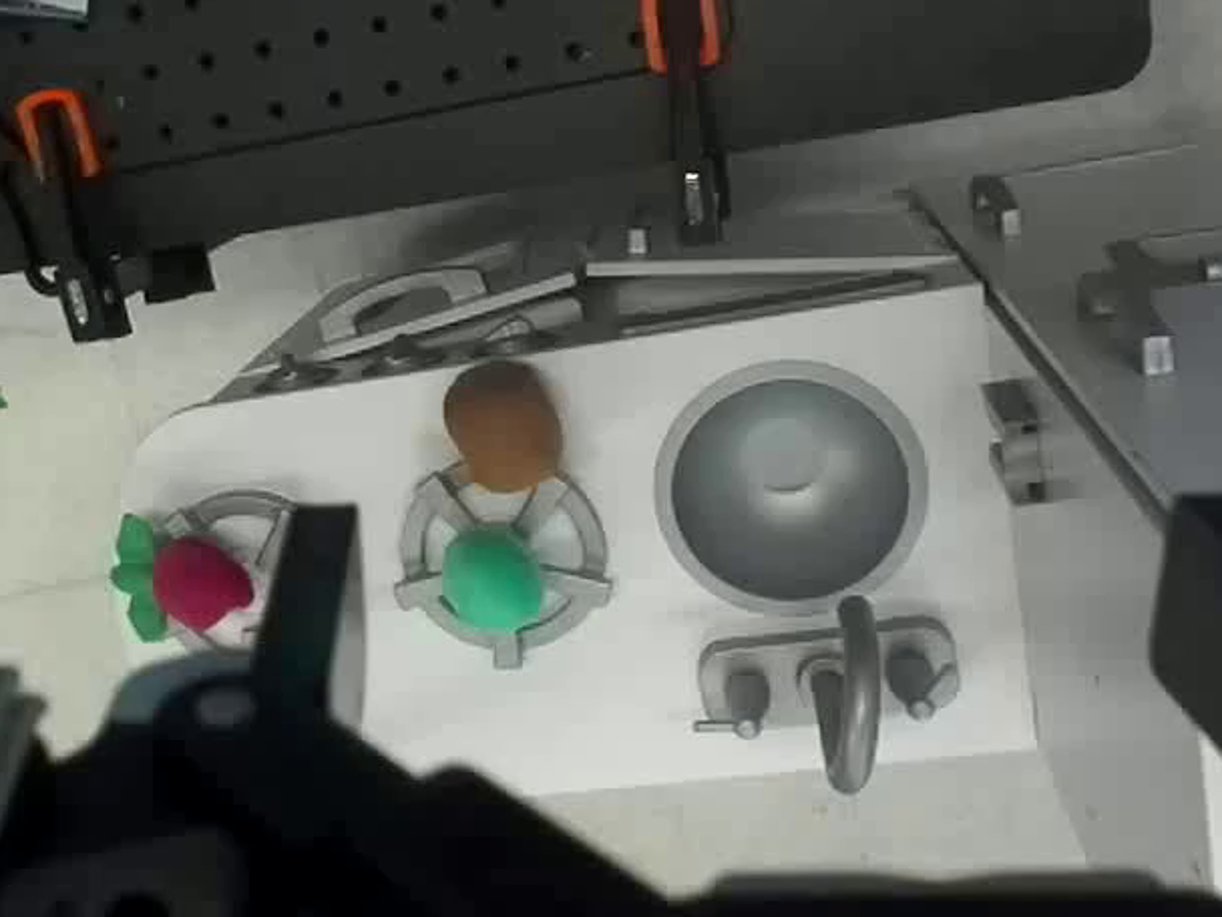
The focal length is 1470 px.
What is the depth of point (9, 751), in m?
0.110
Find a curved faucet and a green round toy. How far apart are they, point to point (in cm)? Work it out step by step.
Curved faucet: at (841, 696), depth ≈ 85.9 cm
Green round toy: at (493, 576), depth ≈ 85.8 cm
Difference in the image plane ≈ 21.4 cm
Depth difference = 85.9 - 85.8 = 0.1 cm
Distance = √(difference in the image plane² + depth difference²) = √(21.4² + 0.1²) = 21.4 cm
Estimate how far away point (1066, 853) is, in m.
1.427
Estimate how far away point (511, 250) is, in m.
1.197
